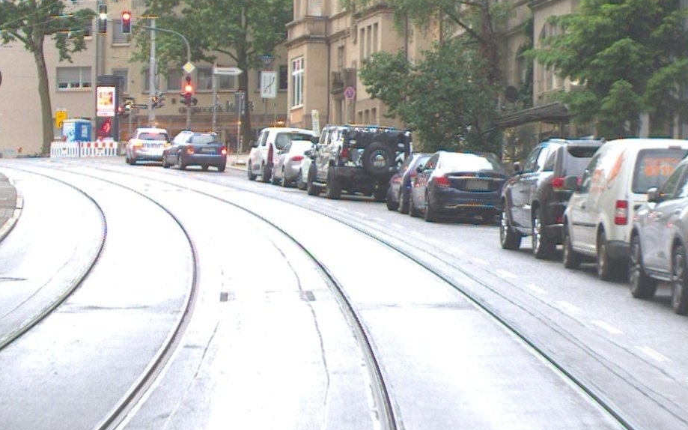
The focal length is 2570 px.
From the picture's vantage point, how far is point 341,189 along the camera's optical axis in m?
68.9

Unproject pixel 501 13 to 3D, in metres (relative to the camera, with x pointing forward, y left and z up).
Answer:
(73.94, -4.56, 5.78)

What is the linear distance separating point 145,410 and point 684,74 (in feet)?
140

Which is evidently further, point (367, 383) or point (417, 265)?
point (417, 265)

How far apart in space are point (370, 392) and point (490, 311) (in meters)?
8.49

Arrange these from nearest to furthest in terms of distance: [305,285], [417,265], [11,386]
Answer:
[11,386] → [305,285] → [417,265]

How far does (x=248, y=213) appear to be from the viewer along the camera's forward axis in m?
51.5

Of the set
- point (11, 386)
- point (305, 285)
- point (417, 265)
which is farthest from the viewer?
point (417, 265)

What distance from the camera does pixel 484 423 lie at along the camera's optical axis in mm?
15729

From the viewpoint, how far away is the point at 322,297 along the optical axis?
2821cm

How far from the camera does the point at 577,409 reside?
16354 mm

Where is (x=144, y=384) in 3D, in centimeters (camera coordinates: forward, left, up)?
(1805, 140, -118)

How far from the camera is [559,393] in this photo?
1742cm

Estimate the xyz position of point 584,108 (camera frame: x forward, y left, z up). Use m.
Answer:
(66.96, -6.27, 2.76)

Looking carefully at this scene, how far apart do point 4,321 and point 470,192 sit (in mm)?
26953

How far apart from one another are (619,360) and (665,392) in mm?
2202

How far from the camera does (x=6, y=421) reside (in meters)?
15.8

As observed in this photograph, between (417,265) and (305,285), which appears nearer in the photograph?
(305,285)

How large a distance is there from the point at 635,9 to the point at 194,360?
40.2 m

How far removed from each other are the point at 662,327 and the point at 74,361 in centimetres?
642

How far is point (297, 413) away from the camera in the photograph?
52.6ft

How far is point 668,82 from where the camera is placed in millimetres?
58966
